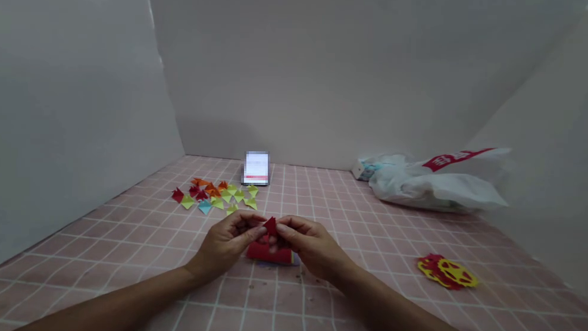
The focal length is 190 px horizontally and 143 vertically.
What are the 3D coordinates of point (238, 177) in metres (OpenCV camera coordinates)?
(-0.173, 0.050, 0.556)

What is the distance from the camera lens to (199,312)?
196 mm

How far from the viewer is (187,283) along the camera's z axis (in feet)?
0.627

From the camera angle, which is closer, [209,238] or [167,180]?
[209,238]

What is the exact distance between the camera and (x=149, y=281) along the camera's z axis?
0.179 meters

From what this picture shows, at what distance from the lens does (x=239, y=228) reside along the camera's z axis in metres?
0.263

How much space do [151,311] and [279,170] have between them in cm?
54.3

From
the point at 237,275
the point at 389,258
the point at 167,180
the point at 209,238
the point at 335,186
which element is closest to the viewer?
the point at 209,238

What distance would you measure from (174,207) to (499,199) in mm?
726

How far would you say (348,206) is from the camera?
1.649ft

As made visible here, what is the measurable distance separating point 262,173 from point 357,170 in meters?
0.325

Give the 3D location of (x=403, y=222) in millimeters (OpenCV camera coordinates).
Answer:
(264, 187, 471)

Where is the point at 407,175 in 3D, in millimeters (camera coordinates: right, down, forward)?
(306, 41, 557)

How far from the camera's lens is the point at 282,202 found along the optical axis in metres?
0.469

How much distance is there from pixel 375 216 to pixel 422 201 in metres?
0.133

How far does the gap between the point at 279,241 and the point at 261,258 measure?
2.43 inches

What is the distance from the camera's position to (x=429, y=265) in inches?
13.81

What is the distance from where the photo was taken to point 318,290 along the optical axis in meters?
0.250

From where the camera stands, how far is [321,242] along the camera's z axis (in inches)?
9.49

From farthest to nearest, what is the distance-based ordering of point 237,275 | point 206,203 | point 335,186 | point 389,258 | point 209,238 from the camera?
point 335,186 > point 206,203 > point 389,258 > point 237,275 > point 209,238

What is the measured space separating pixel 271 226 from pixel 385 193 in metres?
0.386

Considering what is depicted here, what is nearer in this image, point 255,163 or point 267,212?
point 267,212
